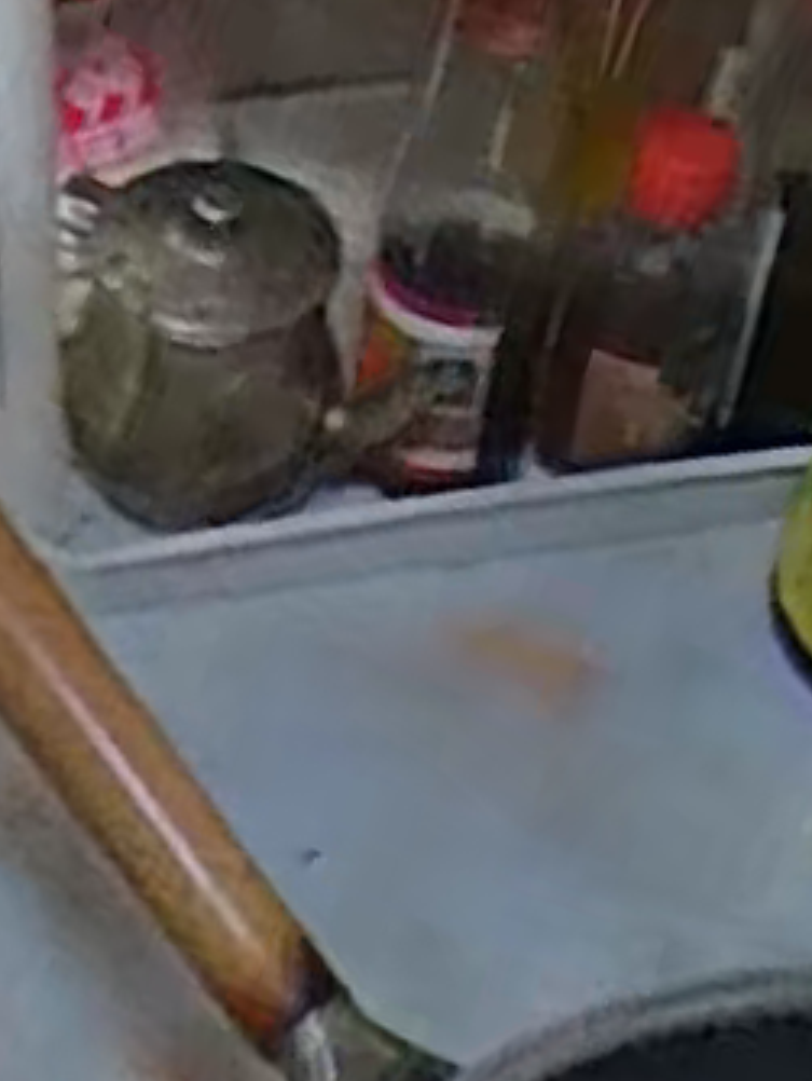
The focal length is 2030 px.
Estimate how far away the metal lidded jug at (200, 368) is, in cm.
69.6
